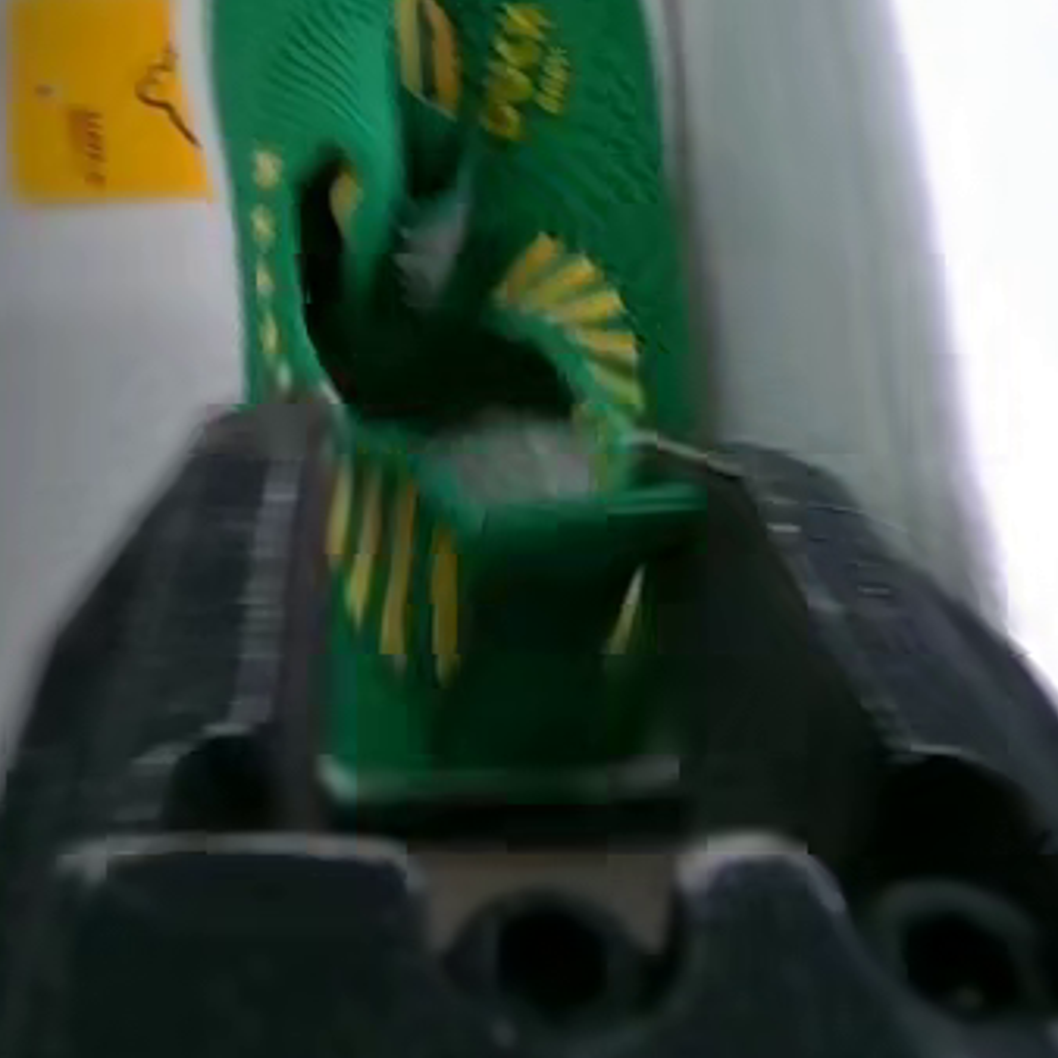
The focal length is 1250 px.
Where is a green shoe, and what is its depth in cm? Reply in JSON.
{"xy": [424, 26], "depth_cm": 14.2}
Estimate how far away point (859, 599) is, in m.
0.074
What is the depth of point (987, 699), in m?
0.068
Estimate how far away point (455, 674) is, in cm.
10.8
